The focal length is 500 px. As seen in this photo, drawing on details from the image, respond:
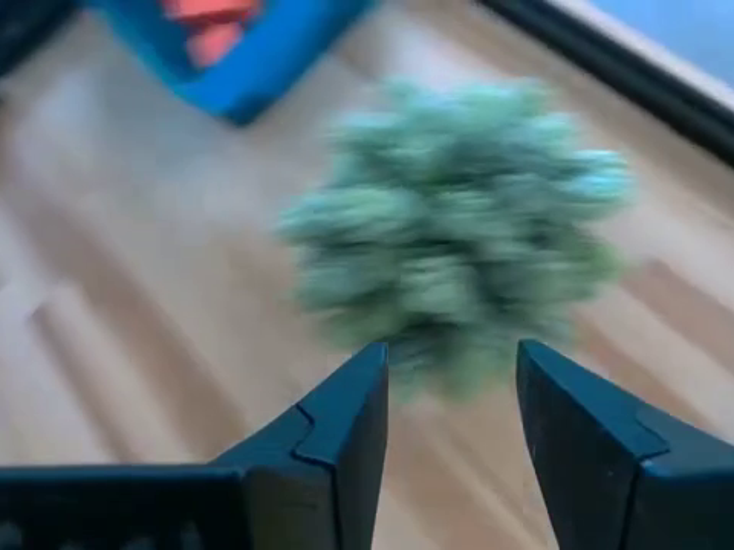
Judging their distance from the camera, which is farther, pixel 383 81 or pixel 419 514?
pixel 383 81

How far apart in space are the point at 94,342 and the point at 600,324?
1.150 feet

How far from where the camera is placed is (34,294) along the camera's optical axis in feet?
1.344

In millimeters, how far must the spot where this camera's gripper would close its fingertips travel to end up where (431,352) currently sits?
104

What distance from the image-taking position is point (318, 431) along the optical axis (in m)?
0.067

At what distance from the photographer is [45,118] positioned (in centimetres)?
46.2

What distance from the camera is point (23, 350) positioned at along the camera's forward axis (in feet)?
1.305

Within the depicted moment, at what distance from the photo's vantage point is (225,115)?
371 mm

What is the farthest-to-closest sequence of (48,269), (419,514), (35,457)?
(48,269), (35,457), (419,514)

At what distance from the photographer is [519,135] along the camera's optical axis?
0.179 metres

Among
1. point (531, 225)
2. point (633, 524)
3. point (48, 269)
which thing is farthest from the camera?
point (48, 269)

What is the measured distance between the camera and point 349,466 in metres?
0.067

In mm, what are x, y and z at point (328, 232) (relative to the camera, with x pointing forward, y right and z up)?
(205, -15, 17)

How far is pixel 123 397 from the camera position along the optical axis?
0.360 metres

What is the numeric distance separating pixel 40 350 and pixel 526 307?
36.9 cm

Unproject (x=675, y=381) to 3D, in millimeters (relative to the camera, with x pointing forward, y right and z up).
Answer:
(255, 168, -58)

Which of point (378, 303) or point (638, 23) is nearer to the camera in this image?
point (378, 303)

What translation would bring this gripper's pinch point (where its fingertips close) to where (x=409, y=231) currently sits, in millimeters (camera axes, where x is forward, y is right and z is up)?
(73, -4, 34)

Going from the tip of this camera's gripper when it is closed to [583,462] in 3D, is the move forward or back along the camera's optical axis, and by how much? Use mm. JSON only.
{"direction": "back", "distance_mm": 37}

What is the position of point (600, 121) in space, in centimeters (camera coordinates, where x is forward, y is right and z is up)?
(30.6, 15.0, 9.9)

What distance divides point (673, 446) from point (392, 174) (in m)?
0.150

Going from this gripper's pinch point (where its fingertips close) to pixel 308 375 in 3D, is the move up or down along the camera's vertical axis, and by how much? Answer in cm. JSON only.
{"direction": "down", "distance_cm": 4.6}

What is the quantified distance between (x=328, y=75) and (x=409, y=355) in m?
0.257

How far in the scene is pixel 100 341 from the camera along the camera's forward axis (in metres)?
0.378

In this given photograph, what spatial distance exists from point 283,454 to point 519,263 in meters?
0.142

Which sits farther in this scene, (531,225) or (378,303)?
(378,303)

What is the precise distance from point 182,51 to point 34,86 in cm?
16.8
